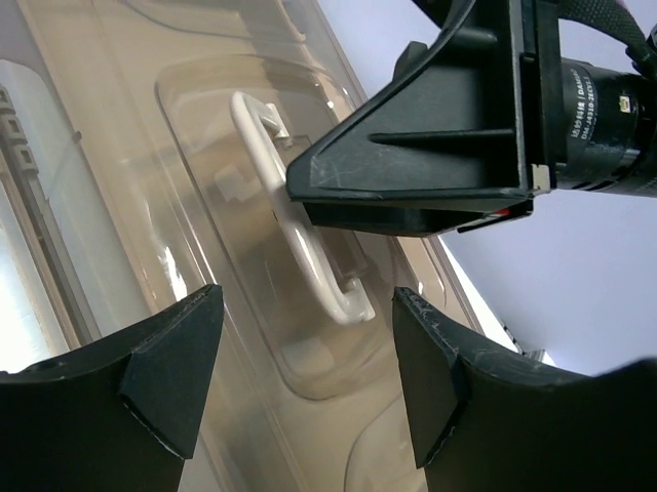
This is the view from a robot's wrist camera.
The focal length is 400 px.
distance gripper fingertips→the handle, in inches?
I'd put it at 0.9 inches.
